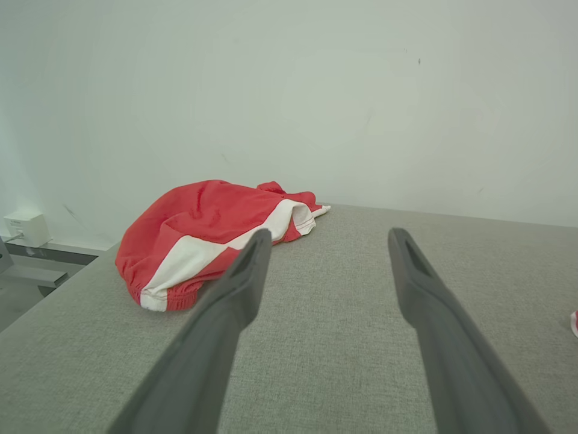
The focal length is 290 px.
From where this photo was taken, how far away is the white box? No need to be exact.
Roughly 772 mm from the viewpoint.
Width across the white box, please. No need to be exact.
I'd estimate 105 mm.
